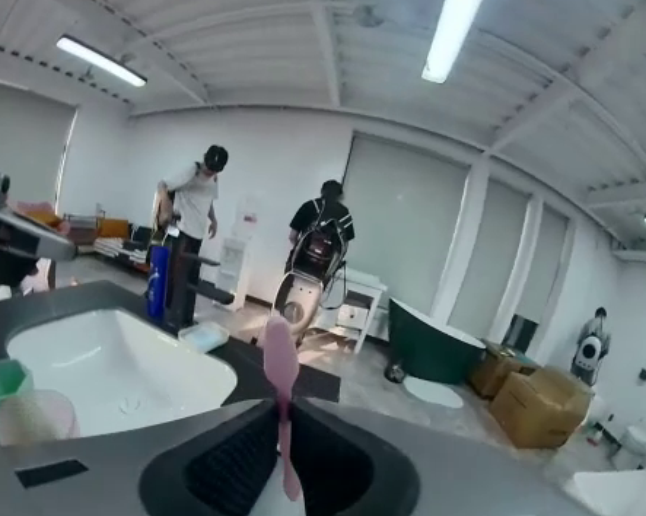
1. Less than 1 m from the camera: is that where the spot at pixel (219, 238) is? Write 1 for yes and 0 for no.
0
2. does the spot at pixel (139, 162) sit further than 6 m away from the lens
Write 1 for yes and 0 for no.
0
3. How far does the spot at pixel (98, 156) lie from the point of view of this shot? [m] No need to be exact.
2.5 m
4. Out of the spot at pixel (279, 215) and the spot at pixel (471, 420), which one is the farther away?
the spot at pixel (279, 215)
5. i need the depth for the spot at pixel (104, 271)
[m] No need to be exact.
2.1 m
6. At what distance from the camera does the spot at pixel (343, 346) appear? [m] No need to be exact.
2.4 m
